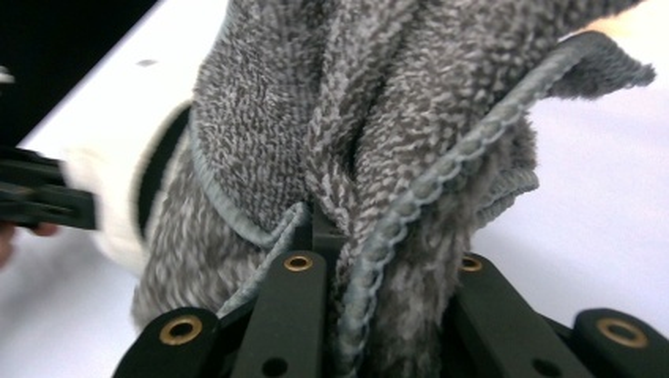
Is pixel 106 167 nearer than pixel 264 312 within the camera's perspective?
No

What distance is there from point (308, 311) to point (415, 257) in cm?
2.2

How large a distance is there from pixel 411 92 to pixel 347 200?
2.7cm

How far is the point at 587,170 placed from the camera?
202mm

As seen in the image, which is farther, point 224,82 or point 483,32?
point 224,82

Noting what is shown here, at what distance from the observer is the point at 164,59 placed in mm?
432

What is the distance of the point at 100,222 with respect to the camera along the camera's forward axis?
205 millimetres

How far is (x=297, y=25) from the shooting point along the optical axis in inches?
3.41

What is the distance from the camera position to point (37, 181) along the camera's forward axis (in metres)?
0.229

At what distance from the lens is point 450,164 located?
6.2cm

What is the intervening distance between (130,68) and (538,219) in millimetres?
494

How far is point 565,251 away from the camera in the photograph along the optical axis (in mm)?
188

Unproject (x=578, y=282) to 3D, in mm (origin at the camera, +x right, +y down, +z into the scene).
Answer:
(128, 50, 179)

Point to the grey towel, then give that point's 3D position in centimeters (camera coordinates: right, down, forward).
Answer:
(347, 118), at (0.3, -1.5, 7.6)

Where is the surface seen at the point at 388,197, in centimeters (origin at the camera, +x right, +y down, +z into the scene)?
(1.1, 0.2, 6.6)

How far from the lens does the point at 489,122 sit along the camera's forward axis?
0.200 feet

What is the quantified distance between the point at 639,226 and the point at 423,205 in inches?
7.39

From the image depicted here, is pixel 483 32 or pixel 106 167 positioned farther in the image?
pixel 106 167
